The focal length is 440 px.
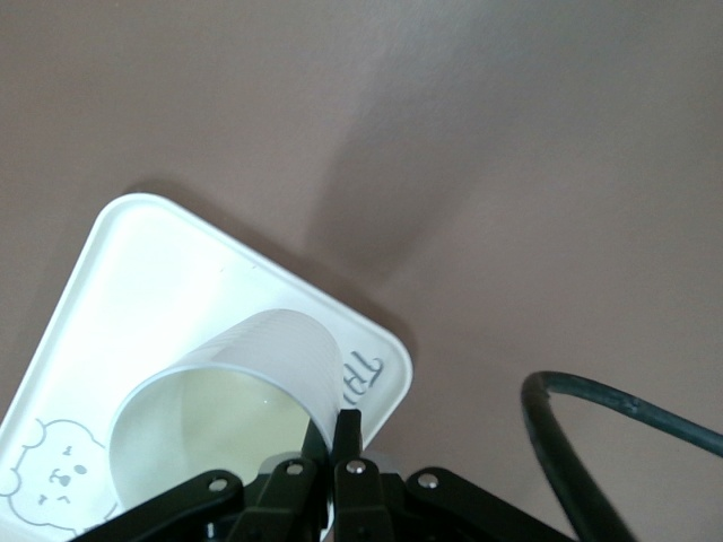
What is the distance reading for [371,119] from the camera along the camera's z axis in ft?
0.835

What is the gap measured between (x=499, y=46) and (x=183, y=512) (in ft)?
0.851

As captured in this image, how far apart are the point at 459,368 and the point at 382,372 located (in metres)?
0.052

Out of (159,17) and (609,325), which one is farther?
(609,325)

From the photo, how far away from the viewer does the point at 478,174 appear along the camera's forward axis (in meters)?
0.261

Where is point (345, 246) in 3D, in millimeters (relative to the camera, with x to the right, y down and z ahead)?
(-12, -16, 275)

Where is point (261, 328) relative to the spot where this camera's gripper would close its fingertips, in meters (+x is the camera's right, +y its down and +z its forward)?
(-0.030, -0.038, 0.011)

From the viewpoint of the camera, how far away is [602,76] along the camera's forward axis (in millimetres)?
245

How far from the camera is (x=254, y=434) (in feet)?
0.621

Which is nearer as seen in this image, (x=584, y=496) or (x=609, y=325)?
(x=584, y=496)

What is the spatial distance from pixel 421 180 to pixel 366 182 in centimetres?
3.3

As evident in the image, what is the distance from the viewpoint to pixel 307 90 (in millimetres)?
251

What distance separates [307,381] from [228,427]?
6.7cm

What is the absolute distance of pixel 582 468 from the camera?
0.123m

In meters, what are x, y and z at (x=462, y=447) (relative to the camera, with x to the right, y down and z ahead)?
(0.071, 0.125, 0.312)

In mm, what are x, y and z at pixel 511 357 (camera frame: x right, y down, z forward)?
(99, 57, 292)

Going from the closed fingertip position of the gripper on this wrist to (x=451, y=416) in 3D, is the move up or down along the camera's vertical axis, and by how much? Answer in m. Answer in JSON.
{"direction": "down", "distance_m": 0.041}

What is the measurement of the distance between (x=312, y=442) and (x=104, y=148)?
22.9cm

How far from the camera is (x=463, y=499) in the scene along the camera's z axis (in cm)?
10.1

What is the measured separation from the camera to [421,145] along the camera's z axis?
0.258m

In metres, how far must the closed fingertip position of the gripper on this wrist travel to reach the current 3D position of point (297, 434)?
0.039

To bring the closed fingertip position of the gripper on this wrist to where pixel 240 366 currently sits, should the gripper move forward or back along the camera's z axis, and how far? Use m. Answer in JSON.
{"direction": "back", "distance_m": 0.039}

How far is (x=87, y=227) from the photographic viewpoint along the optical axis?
0.275 metres

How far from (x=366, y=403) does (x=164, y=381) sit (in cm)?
17.5

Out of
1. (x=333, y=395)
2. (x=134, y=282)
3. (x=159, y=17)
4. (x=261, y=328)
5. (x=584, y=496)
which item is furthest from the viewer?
(x=134, y=282)

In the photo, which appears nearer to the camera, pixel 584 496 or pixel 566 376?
pixel 584 496

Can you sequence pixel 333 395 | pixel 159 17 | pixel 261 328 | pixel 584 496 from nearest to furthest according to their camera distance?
pixel 584 496, pixel 333 395, pixel 261 328, pixel 159 17
